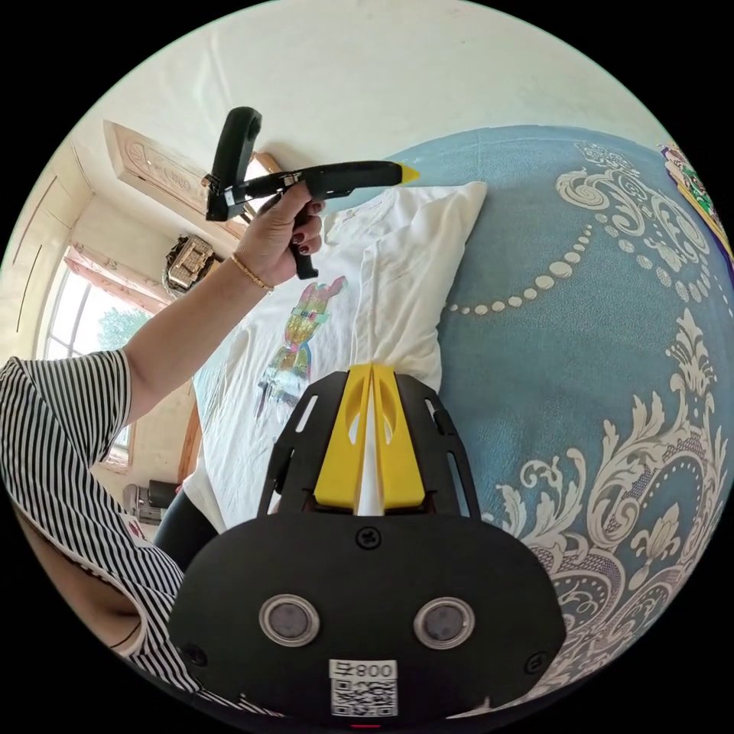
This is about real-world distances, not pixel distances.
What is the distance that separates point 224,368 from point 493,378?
74.6cm

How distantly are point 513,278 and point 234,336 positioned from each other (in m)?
0.794

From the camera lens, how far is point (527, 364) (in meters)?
0.139

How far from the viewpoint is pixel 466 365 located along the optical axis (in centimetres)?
17.2

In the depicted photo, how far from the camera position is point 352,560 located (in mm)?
39

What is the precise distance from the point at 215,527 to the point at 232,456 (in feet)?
0.573

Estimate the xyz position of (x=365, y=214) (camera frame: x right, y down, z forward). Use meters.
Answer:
(-0.010, -0.333, 0.380)

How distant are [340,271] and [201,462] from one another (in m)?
0.621

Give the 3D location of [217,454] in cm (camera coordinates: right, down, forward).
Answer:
(-37.3, 19.8, 42.0)

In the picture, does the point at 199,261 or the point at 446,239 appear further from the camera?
the point at 199,261

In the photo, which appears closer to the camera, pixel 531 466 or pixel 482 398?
pixel 531 466

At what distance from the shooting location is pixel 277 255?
0.200m

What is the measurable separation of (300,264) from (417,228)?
0.159 metres

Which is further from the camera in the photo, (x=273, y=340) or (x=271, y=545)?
(x=273, y=340)

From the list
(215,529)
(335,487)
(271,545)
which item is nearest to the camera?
(271,545)

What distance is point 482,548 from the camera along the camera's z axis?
40mm

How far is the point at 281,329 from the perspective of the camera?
414mm

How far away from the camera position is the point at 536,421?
123 millimetres

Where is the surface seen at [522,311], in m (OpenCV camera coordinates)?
(0.131, -0.053, 0.153)

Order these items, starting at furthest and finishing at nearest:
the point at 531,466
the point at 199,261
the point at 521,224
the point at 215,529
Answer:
the point at 199,261
the point at 215,529
the point at 521,224
the point at 531,466

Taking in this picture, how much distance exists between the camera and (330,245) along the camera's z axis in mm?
421

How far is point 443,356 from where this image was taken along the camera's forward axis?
19.0cm

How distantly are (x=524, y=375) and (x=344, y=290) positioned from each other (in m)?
0.276
